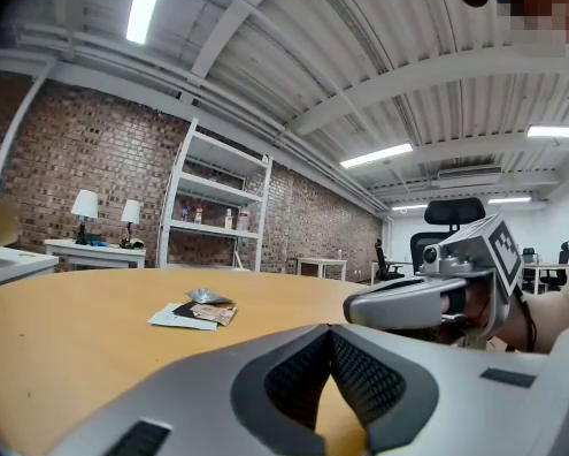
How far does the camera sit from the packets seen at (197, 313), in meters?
0.25
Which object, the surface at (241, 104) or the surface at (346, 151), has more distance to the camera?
surface at (346, 151)
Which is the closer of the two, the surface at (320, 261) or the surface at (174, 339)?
surface at (174, 339)
